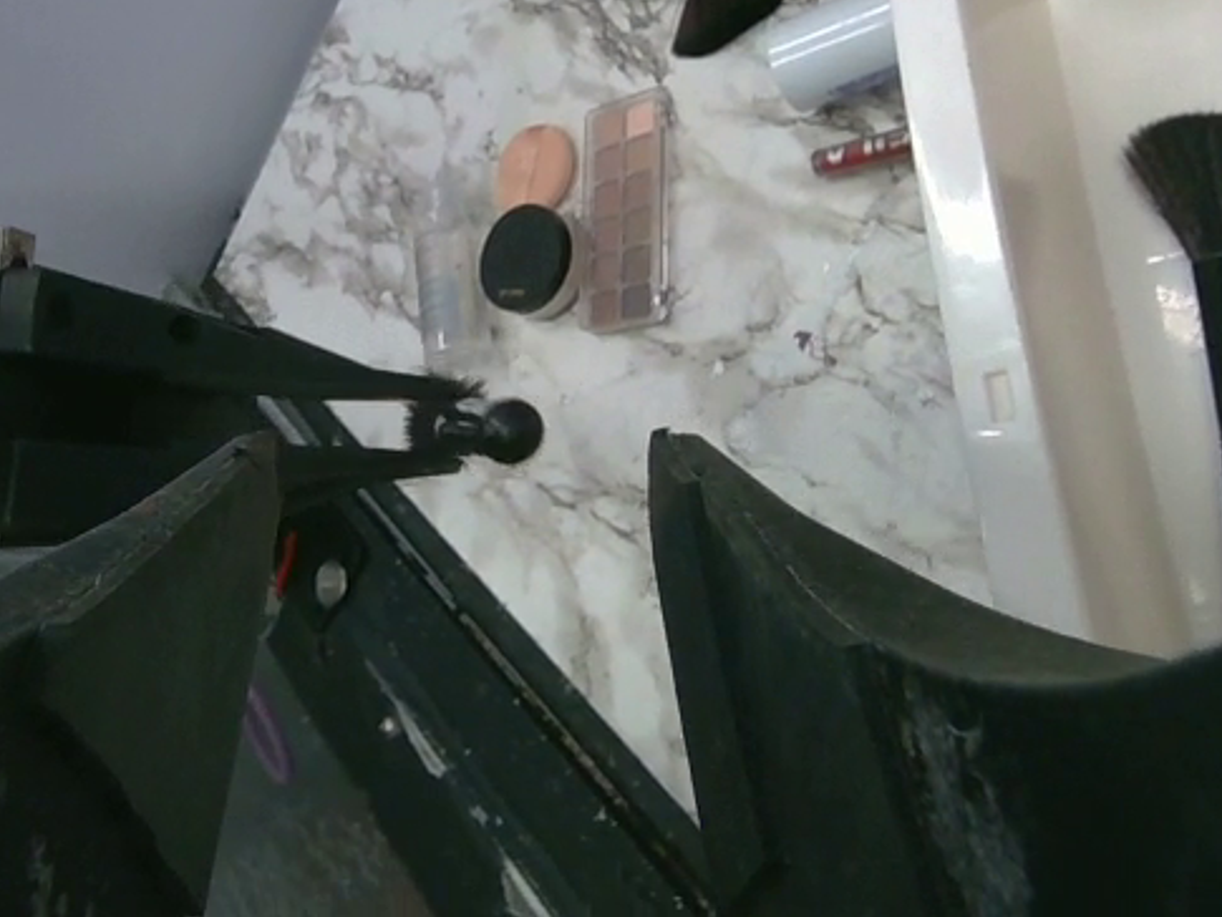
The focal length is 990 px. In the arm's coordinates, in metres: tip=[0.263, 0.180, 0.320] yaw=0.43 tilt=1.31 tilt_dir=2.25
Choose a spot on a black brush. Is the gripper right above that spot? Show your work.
Black brush: pixel (1213, 170)
Where the gripper would land: (1057, 574)
Error right in the picture ≈ 0.089 m
Error up in the picture ≈ 0.065 m
Picture right, in the arm's axes = (cos(yaw), sin(yaw)) = (cos(0.43), sin(0.43)) = (0.909, 0.417)
Picture up, in the arm's axes = (-sin(yaw), cos(yaw)) = (-0.417, 0.909)
Move = error right * picture right + error up * picture up = 0.089 * (0.909, 0.417) + 0.065 * (-0.417, 0.909) = (0.054, 0.096) m
New position = tip + move = (0.263, 0.180) + (0.054, 0.096) = (0.317, 0.276) m
Length of the move = sqrt(0.054^2 + 0.096^2) = 0.110 m
Lined up (within 0.02 m)? 0.110 >= 0.02, so no
